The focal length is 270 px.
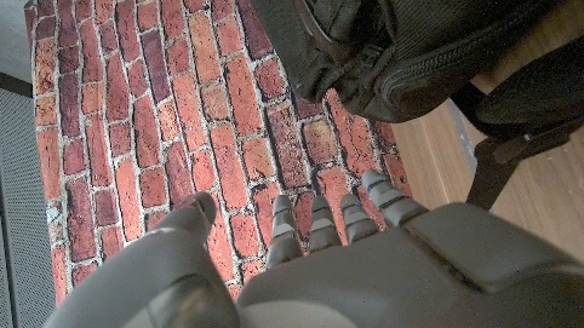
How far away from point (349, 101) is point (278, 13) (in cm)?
12.7

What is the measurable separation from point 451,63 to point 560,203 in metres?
0.123

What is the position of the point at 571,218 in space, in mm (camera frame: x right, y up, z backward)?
(174, -32, -172)

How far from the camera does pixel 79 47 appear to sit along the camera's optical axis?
2.545 ft

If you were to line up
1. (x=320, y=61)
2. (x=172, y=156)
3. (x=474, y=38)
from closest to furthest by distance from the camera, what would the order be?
1. (x=474, y=38)
2. (x=320, y=61)
3. (x=172, y=156)

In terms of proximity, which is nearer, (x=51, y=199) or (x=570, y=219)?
(x=570, y=219)

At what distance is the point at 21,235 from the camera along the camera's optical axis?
113.2 centimetres

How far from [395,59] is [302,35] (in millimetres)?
174

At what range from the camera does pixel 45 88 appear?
74.3 cm

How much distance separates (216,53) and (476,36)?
62.3 centimetres

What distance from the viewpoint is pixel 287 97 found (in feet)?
1.963

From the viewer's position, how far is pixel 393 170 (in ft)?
1.758

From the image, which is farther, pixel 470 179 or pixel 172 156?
pixel 172 156

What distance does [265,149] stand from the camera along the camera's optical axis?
582 mm

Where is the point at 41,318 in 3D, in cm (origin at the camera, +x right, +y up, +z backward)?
(-107.4, -61.3, -108.7)

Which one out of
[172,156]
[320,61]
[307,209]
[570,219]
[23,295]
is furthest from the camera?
[23,295]

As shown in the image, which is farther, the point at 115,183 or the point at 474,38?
the point at 115,183

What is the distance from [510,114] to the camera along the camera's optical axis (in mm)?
120

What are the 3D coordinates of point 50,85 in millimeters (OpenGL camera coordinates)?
(-675, 200, -745)

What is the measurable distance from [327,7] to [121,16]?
78.9cm

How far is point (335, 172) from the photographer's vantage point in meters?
0.551

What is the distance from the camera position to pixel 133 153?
0.659m

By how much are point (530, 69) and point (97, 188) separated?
0.795 meters
